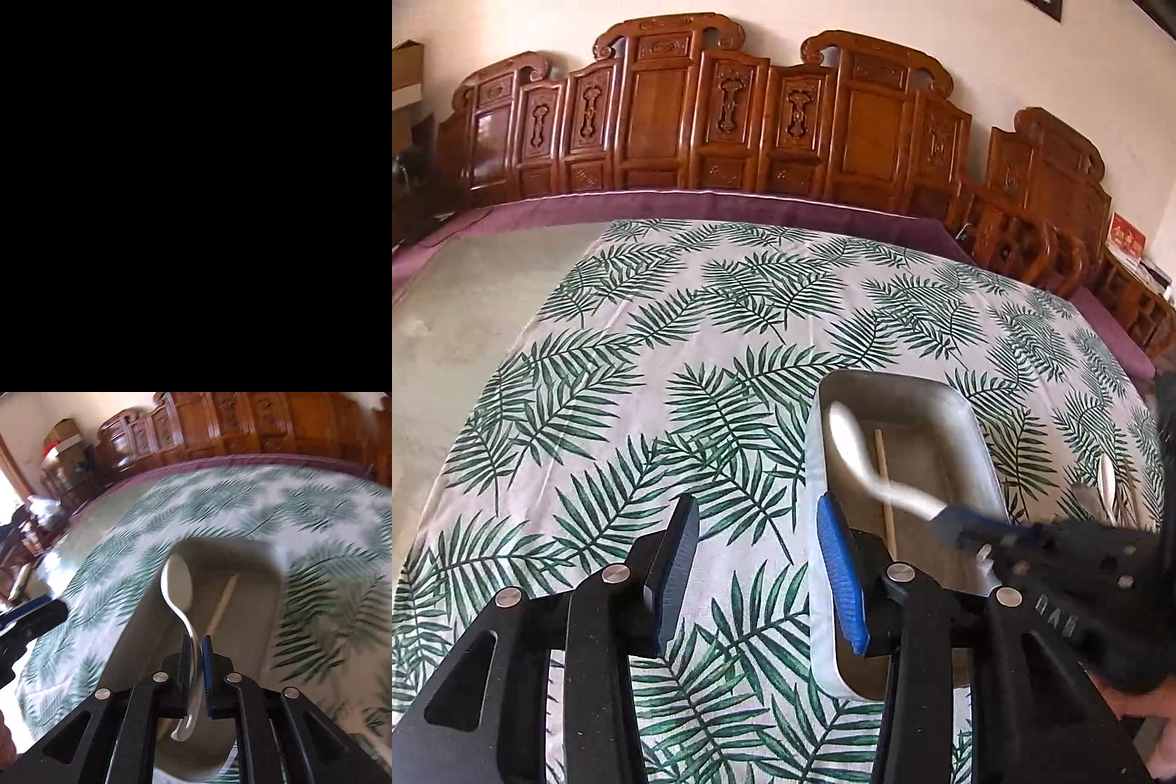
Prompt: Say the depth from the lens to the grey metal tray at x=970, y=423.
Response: about 0.249 metres

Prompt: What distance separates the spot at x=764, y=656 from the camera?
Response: about 0.168 metres

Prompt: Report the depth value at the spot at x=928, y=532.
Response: about 0.236 metres

